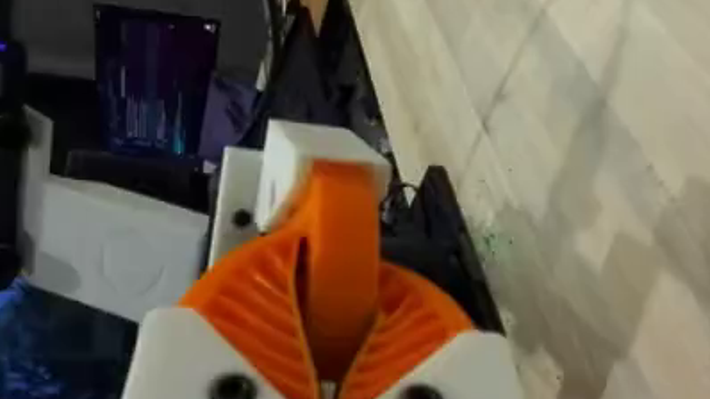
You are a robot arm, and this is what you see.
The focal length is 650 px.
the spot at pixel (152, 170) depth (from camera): 35.5 cm.
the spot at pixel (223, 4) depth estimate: 331.7 cm.
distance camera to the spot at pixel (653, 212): 30.7 cm.
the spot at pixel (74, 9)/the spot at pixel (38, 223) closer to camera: The spot at pixel (38, 223).
